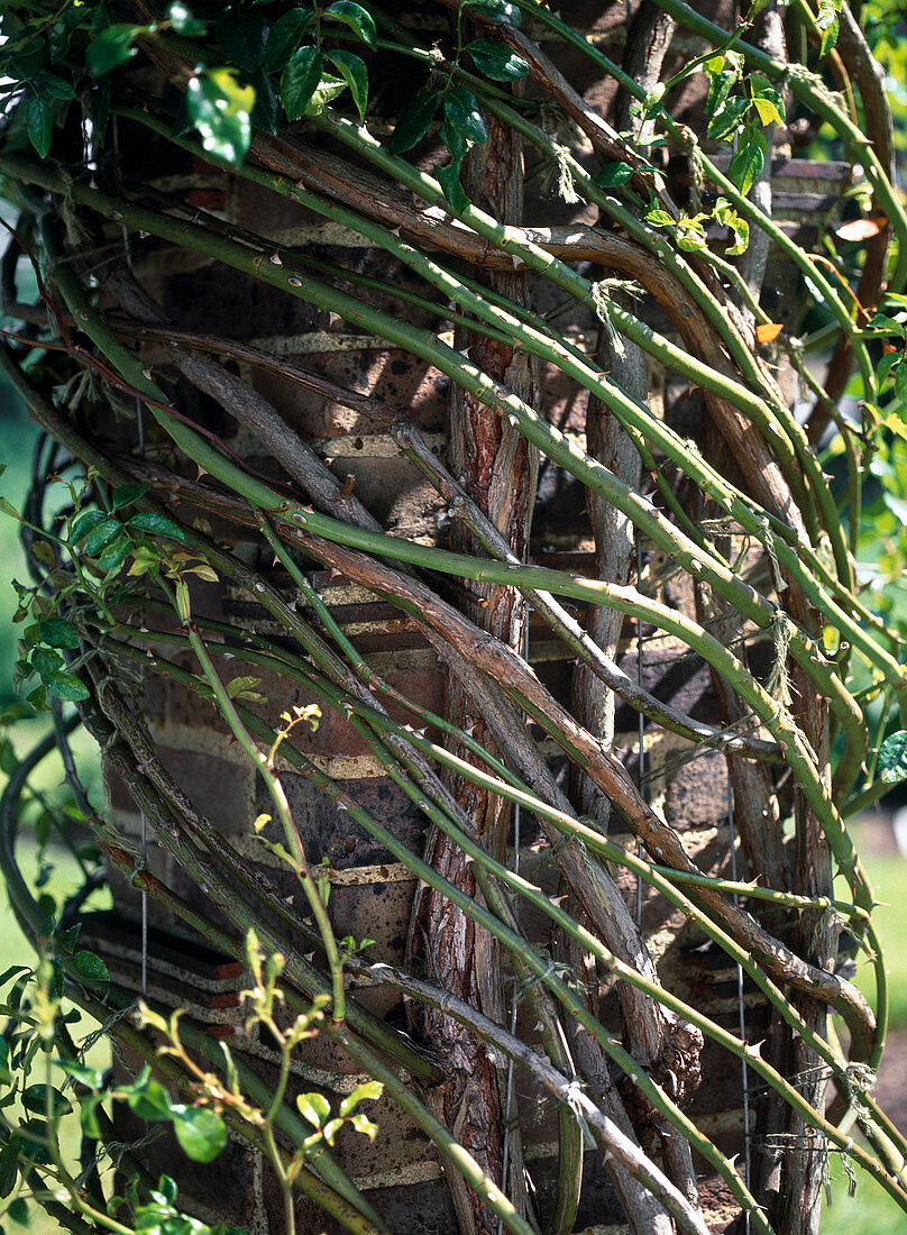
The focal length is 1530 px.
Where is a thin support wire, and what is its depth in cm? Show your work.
Position in the image: (137, 424)
Opposite edges: (112, 122), (144, 993)
Size in pixels = √((144 − 112)² + (993 − 122)²) = 872 px
Real size ≈ 67.0 cm
Distance = focal length × real size ÷ size in pixels = 1530 × 67.0 ÷ 872 = 117.6 cm
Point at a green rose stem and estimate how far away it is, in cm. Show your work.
Position in the image: (530, 429)
Opposite edges: (36, 170), (899, 676)
Size in pixels = √((899 − 36)² + (676 − 170)²) = 1000 px
Real size ≈ 67.3 cm
Distance = focal length × real size ÷ size in pixels = 1530 × 67.3 ÷ 1000 = 103.0 cm
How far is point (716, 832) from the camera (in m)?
1.204
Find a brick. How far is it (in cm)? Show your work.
Position in the image: (342, 826)
Opposite edges: (258, 806), (423, 830)
Size in pixels = √((423 − 258)² + (830 − 806)²) = 167 px
Real size ≈ 11.9 cm
Distance = focal length × real size ÷ size in pixels = 1530 × 11.9 ÷ 167 = 109.0 cm
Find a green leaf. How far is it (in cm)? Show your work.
Position in the image: (221, 112)
Opposite edges: (209, 70), (237, 165)
Size in pixels = √((237 − 209)² + (165 − 70)²) = 99 px
Real size ≈ 5.1 cm
Distance = focal length × real size ÷ size in pixels = 1530 × 5.1 ÷ 99 = 78.8 cm
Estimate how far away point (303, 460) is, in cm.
106.2
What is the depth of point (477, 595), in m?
1.066
